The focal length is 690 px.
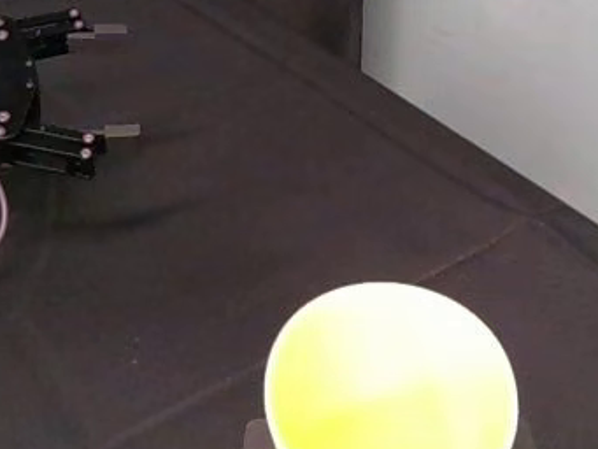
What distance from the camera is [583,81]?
2.421 ft

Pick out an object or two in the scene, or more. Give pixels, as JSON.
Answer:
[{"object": "yellow-green cup", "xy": [388, 435]}]

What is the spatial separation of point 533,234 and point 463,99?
1.672 ft

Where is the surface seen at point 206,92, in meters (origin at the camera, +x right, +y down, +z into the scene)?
(-0.078, -0.112, 0.591)

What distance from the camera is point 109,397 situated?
345 mm

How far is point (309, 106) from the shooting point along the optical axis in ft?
1.889

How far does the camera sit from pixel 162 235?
443mm

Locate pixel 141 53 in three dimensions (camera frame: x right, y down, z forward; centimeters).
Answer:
(-14.4, -15.7, 64.7)

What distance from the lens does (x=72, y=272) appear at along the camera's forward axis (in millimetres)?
415

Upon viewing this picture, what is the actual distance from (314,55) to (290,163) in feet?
0.606

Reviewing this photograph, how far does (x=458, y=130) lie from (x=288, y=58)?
15.01 inches

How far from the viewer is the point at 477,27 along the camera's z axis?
33.56 inches

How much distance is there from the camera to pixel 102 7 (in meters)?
0.730

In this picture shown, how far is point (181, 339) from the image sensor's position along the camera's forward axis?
37.5 cm

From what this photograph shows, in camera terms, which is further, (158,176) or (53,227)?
(158,176)

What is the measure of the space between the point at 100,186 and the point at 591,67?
20.83 inches

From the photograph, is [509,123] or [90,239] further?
[509,123]

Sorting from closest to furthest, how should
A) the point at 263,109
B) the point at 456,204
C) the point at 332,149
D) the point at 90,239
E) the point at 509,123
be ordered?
the point at 90,239
the point at 456,204
the point at 332,149
the point at 263,109
the point at 509,123
